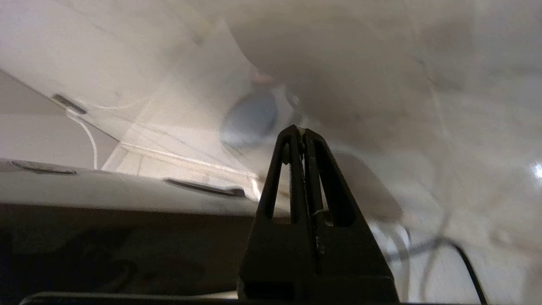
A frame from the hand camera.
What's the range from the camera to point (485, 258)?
I'd estimate 36.4 cm.
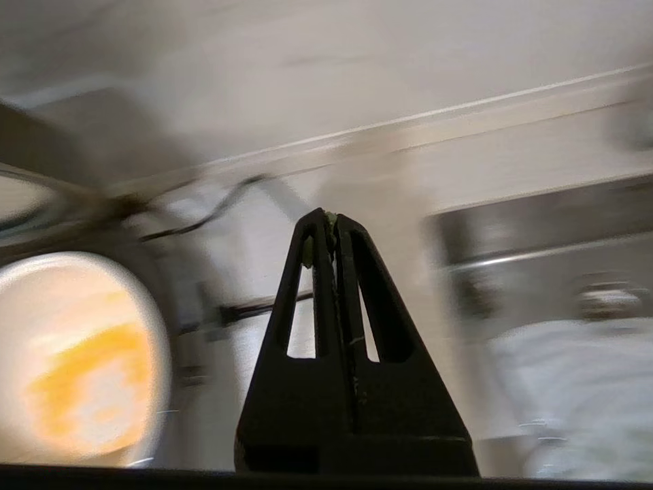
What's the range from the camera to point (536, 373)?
I'd estimate 46.3 cm.
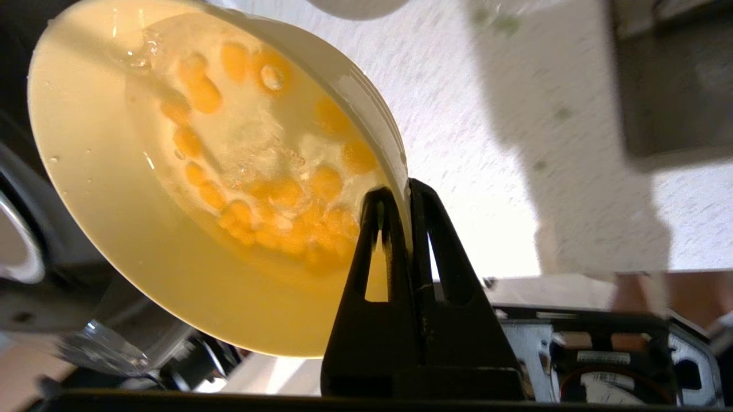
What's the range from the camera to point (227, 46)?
I'd estimate 12.8 cm.
